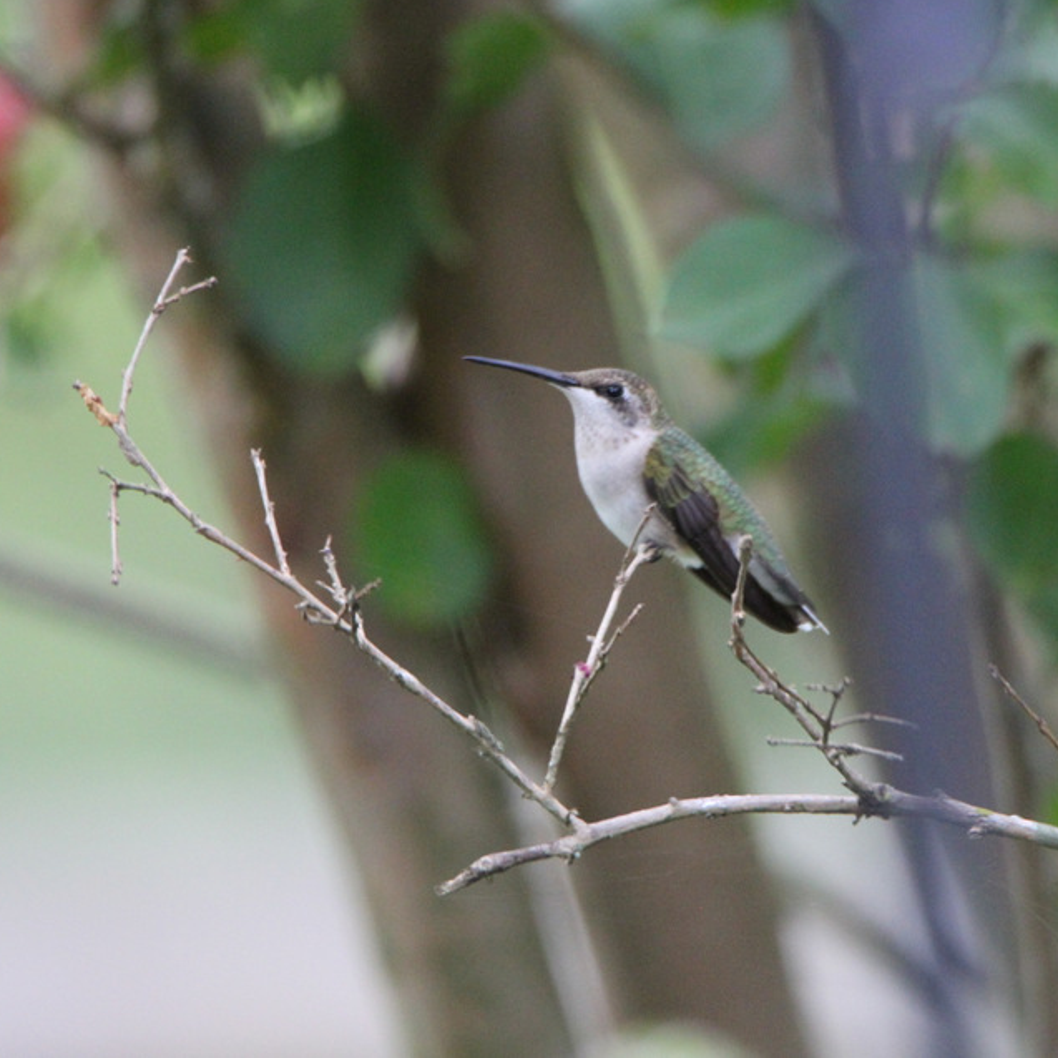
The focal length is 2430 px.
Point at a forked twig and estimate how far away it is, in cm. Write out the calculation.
Location: (602, 643)
Endpoints: (543, 786), (651, 504)
Apparent span = √((651 − 543)² + (786 − 504)²) = 302 px
Physical span ≈ 5.1 cm
Depth = focal length × physical span / apparent span = 2430 × 5.1 / 302 = 41.0 cm
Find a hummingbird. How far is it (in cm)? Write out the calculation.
Location: (675, 487)
Endpoints: (494, 357), (821, 630)
Apparent span = √((821 − 494)² + (630 − 357)²) = 426 px
Physical span ≈ 7.7 cm
Depth = focal length × physical span / apparent span = 2430 × 7.7 / 426 = 43.9 cm
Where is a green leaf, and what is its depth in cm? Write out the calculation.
Location: (326, 241)
Endpoints: (291, 364), (362, 110)
Apparent span = √((362 − 291)² + (364 − 110)²) = 264 px
Physical span ≈ 6.9 cm
Depth = focal length × physical span / apparent span = 2430 × 6.9 / 264 = 63.5 cm
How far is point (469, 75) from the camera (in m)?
0.614
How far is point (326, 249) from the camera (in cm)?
62.8
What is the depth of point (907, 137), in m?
0.536
